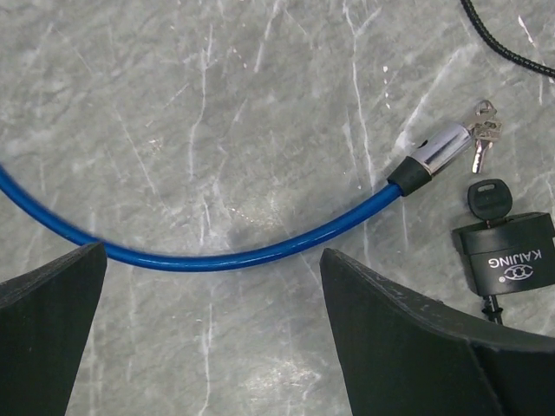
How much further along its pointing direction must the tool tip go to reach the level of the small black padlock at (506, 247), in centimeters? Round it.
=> 6 cm
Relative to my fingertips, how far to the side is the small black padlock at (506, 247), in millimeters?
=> right 193 mm
